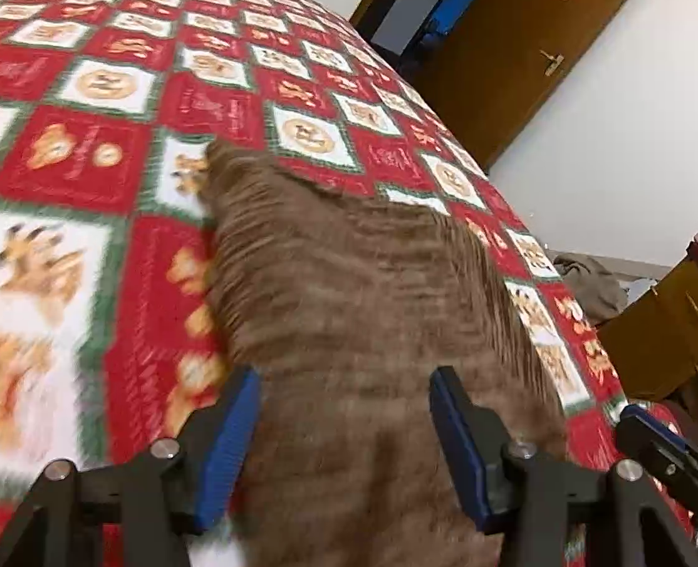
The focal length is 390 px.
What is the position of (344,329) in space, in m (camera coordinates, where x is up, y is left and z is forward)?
(-0.020, 0.002, 0.162)

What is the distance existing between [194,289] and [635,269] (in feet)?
6.678

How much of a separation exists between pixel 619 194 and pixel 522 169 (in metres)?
0.673

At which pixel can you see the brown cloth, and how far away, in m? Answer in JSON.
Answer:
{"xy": [354, 352], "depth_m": 0.158}

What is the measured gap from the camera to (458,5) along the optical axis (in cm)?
291.7

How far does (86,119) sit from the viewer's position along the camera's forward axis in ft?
0.646

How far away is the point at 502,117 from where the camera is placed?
2208mm

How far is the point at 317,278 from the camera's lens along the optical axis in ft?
0.565

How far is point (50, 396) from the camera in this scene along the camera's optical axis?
108mm

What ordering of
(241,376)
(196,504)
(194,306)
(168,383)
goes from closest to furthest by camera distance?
(196,504), (241,376), (168,383), (194,306)

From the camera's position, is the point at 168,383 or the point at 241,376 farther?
the point at 168,383

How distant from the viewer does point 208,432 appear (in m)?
0.082

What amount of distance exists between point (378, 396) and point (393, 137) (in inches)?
14.10

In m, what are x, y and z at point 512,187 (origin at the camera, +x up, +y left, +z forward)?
(0.605, -1.035, 2.220)

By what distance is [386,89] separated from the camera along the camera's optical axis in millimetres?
564

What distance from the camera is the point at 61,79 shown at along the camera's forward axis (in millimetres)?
205

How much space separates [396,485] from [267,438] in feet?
0.170

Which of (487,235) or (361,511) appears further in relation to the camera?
(487,235)
